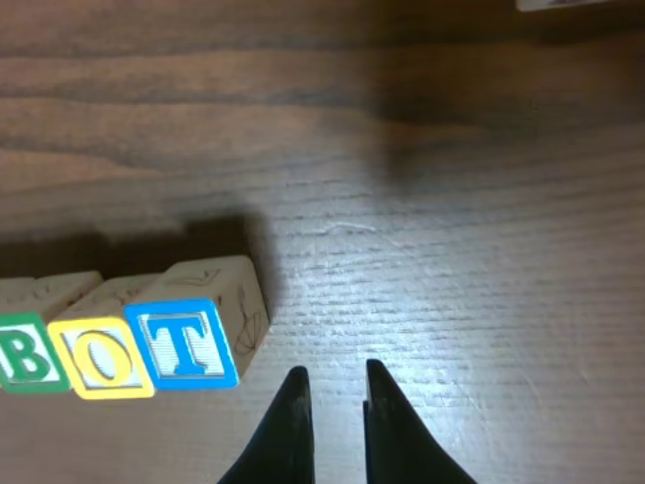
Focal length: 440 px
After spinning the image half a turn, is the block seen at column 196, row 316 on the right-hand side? yes
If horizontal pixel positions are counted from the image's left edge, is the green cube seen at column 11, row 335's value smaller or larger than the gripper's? smaller
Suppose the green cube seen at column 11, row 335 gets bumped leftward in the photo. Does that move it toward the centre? no
